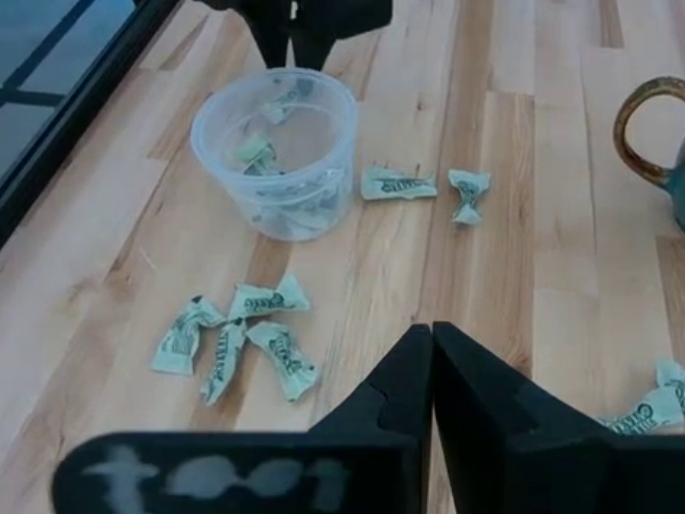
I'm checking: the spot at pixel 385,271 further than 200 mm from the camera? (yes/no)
Yes
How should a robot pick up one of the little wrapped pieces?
Grip it gently around its thicker middle so the twisted wrapper doesn't tear.
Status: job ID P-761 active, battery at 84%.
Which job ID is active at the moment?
The active job ID is P-761.
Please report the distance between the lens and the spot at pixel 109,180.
I'd estimate 412 mm.
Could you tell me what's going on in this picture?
A wooden tabletop holds a clear plastic tub and a scattering of small green-wrapped items that look like candies, some inside the tub and others lying around it. Part of a mug shows at the right edge. Black gripper parts reach in from the top and bottom of the view.
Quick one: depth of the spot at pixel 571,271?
Estimated at 312 mm.
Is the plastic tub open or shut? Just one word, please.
Open
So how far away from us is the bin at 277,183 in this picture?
I'd say 284 mm.
